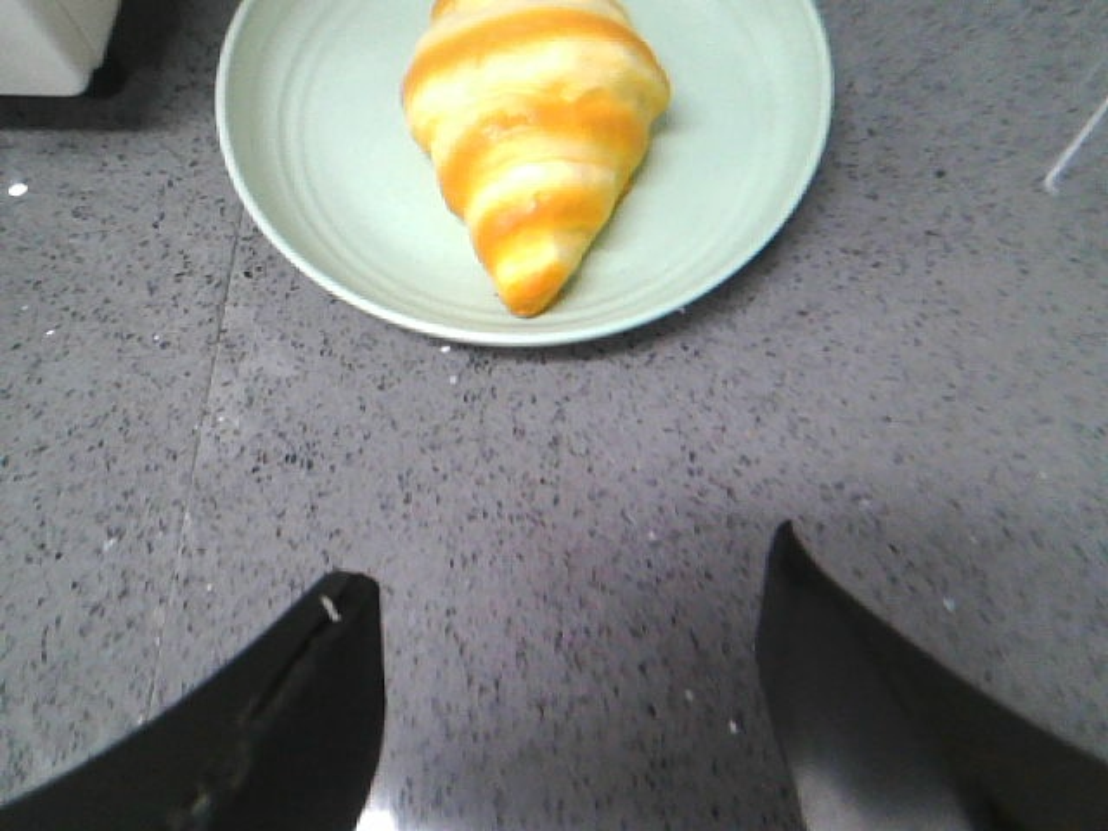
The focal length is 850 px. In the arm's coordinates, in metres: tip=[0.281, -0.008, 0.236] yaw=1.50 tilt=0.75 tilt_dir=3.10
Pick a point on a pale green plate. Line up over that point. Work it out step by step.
Pale green plate: pixel (333, 177)
Going straight down, the gripper lands at: (585, 690)
Error right in the image ≈ -0.079 m
Error up in the image ≈ 0.163 m
Image right, in the arm's axes = (cos(yaw), sin(yaw)) = (cos(1.50), sin(1.50)) = (0.071, 0.997)
Image up, in the arm's axes = (-sin(yaw), cos(yaw)) = (-0.997, 0.071)
Move = error right × image right + error up × image up = -0.079 × (0.071, 0.997) + 0.163 × (-0.997, 0.071) = (-0.168, -0.067) m
Goal = tip + move = (0.281, -0.008) + (-0.168, -0.067) = (0.113, -0.075) m
Length of the move = √((-0.168)² + (-0.067)²) = 0.181 m
Lined up before the move (within 0.02 m)? 0.181 ≥ 0.02, so no
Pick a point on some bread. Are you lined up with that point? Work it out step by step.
Bread: pixel (532, 96)
Going straight down, the gripper lands at: (585, 690)
Error right in the image ≈ -0.009 m
Error up in the image ≈ 0.159 m
Image right, in the arm's axes = (cos(yaw), sin(yaw)) = (cos(1.50), sin(1.50)) = (0.071, 0.997)
Image up, in the arm's axes = (-sin(yaw), cos(yaw)) = (-0.997, 0.071)
Move = error right × image right + error up × image up = -0.009 × (0.071, 0.997) + 0.159 × (-0.997, 0.071) = (-0.159, 0.002) m
Goal = tip + move = (0.281, -0.008) + (-0.159, 0.002) = (0.122, -0.006) m
Length of the move = √((-0.159)² + 0.002²) = 0.159 m
Lined up (within 0.02 m)? 0.159 ≥ 0.02, so no
